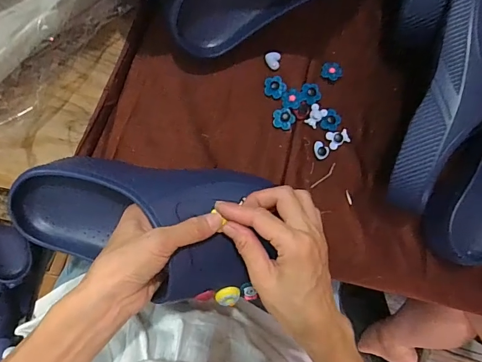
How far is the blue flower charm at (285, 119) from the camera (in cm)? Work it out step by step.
Edge pixels: (272, 119), (296, 119)
Physical size ≈ 2.7 cm
Size in the image = 296 − 272 = 24 px
Focal length ≈ 380 px
Distance from the camera = focal length × physical size ÷ size in the image = 380 × 2.7 ÷ 24 = 42.8 cm
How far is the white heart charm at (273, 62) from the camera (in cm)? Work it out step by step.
Edge pixels: (273, 51), (273, 70)
Physical size ≈ 2.2 cm
Size in the image = 70 − 51 = 19 px
Distance from the camera = focal length × physical size ÷ size in the image = 380 × 2.2 ÷ 19 = 44.0 cm
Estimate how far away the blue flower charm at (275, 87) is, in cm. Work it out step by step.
Edge pixels: (275, 75), (275, 99)
Physical size ≈ 2.7 cm
Size in the image = 99 − 75 = 24 px
Distance from the camera = focal length × physical size ÷ size in the image = 380 × 2.7 ÷ 24 = 42.8 cm
